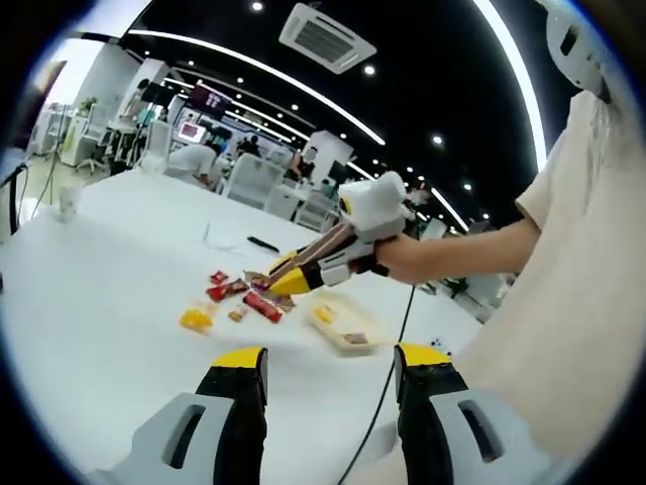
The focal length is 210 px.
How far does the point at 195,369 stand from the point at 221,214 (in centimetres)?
68.3

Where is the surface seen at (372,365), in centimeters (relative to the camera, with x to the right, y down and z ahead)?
(9.8, 25.1, 40.2)

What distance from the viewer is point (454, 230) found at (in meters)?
4.995

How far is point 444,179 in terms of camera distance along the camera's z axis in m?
4.450

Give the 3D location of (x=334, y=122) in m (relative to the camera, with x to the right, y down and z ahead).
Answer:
(0.197, -3.345, 5.053)

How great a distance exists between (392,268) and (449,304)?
58.01 inches

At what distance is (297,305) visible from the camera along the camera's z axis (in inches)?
19.17

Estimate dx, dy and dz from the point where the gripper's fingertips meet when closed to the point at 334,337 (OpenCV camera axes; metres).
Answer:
(0.018, 0.133, 0.286)

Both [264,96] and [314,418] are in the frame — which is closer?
[314,418]

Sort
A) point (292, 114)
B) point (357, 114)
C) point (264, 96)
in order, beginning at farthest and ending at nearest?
1. point (292, 114)
2. point (264, 96)
3. point (357, 114)

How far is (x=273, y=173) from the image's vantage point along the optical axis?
77.04 inches

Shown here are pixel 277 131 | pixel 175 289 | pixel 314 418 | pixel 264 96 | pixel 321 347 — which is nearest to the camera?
pixel 314 418

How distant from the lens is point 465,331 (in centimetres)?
94.2

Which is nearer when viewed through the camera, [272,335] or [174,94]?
[272,335]

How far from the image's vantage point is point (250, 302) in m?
0.393

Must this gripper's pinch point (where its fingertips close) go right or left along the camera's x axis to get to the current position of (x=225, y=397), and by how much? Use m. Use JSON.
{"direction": "left", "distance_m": 0.035}

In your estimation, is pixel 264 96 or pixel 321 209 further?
pixel 264 96

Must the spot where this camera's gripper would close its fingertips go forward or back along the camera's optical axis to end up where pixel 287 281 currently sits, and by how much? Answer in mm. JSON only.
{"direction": "forward", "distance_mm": 120}

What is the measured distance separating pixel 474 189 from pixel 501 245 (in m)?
5.156

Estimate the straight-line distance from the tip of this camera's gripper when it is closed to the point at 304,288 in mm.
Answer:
126

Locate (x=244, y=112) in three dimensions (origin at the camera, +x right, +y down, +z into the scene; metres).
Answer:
(-2.403, -3.930, 5.009)

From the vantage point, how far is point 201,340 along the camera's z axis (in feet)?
0.835

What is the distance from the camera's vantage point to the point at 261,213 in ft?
3.617

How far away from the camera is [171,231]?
0.455 metres

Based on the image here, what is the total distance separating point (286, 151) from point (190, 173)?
4.086 m

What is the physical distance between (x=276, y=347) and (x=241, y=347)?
0.063 meters

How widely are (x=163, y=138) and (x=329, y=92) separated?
3.384 metres
